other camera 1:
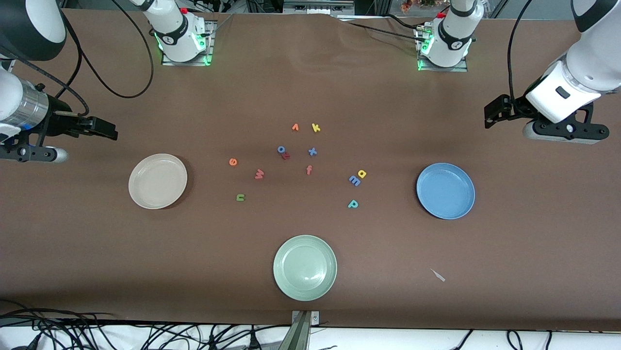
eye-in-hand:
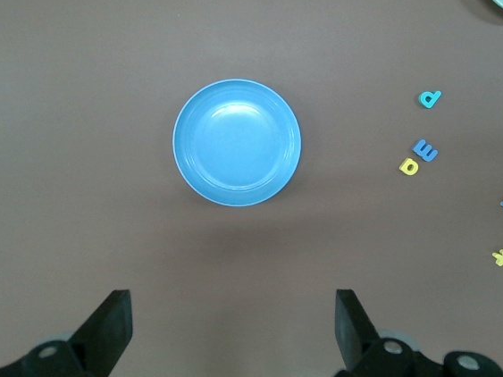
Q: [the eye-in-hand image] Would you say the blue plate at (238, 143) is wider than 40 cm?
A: No.
